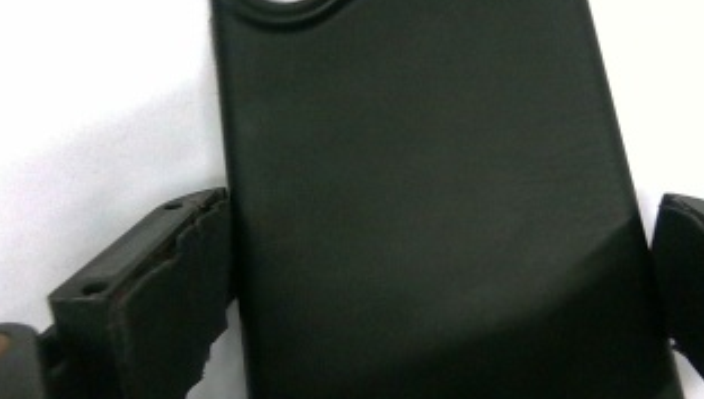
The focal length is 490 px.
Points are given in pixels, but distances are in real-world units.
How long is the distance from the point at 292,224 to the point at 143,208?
0.035 metres

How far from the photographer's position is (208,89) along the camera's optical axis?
10.7 cm

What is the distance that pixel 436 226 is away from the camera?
3.37 inches

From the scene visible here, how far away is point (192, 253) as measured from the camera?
0.076 m

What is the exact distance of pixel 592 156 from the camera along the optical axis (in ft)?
0.298

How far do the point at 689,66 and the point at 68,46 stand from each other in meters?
0.134

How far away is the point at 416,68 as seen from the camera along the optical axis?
0.321 ft

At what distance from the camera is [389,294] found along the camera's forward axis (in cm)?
8.4

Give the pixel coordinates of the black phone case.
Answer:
[436,210]

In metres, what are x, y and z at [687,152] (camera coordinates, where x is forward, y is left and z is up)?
(0.096, -0.070, 0.010)

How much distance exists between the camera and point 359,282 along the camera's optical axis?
3.32 inches

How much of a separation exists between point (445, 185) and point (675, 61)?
0.059 meters

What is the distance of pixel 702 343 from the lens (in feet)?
0.226

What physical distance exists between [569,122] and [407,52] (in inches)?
1.38

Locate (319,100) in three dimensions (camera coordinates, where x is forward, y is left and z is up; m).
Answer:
(0.099, 0.006, 0.020)

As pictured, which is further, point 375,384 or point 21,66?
point 21,66

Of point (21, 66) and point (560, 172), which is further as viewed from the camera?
point (21, 66)
